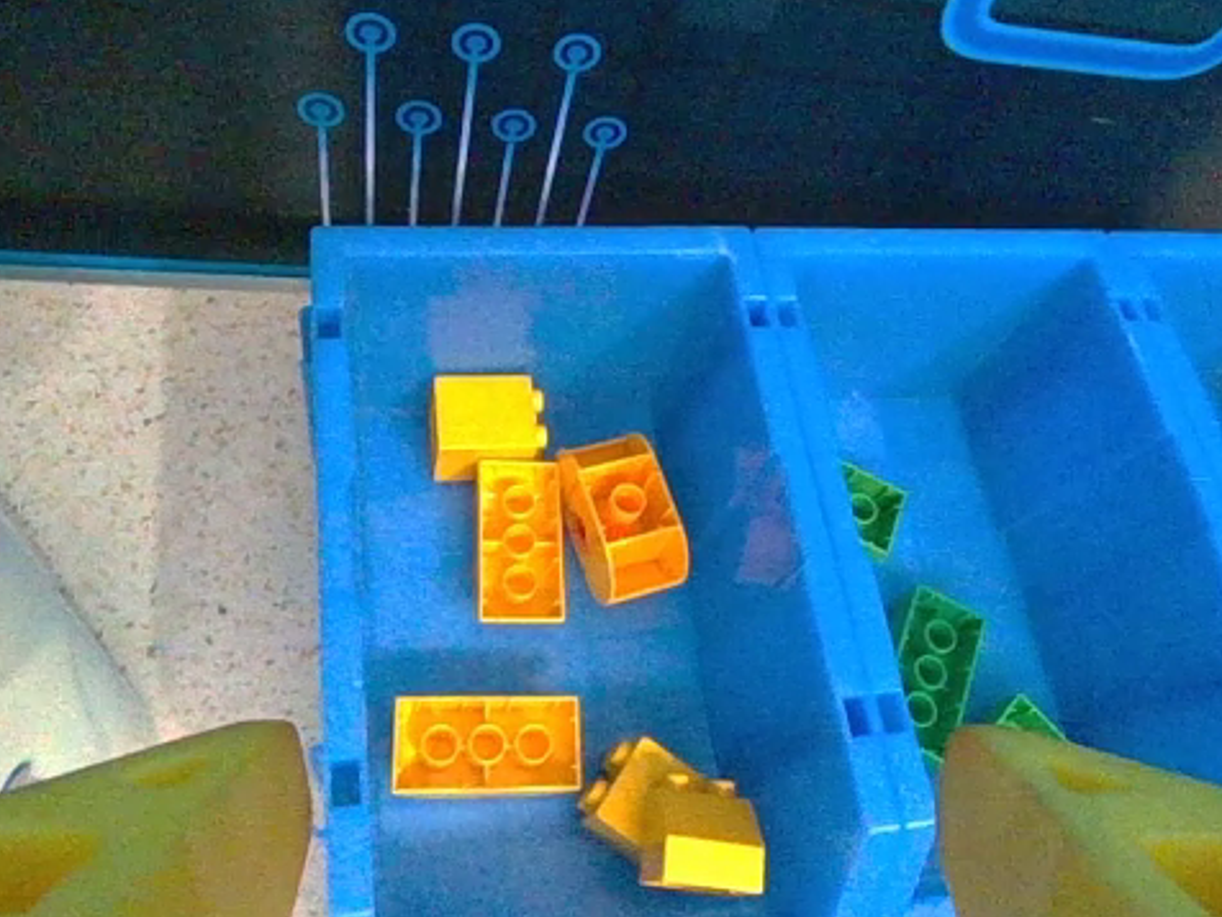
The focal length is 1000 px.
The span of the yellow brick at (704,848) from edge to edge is 3.6 cm.
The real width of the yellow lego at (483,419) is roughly 4.4 cm.
